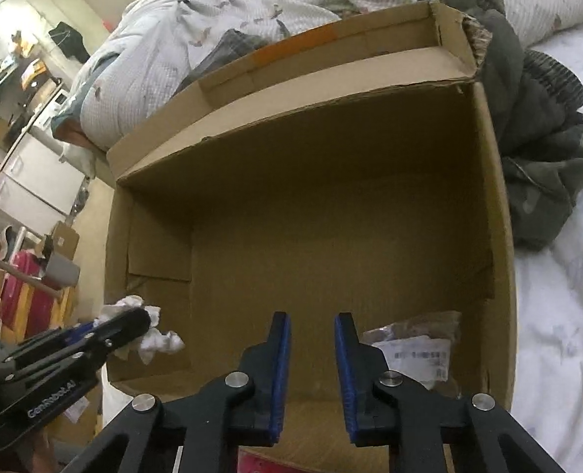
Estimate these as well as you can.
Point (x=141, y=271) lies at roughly 26 centimeters from the camera.
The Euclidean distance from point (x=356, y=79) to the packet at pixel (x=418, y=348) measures 18 centimeters.
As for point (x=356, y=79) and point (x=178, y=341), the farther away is point (x=178, y=341).
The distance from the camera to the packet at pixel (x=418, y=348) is 18 centimeters.
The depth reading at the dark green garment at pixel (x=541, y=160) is 16 centimeters.
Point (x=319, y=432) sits 15 centimeters from the camera.
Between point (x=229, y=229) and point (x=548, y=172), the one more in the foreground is point (x=548, y=172).
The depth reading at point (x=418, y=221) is 21 centimeters.
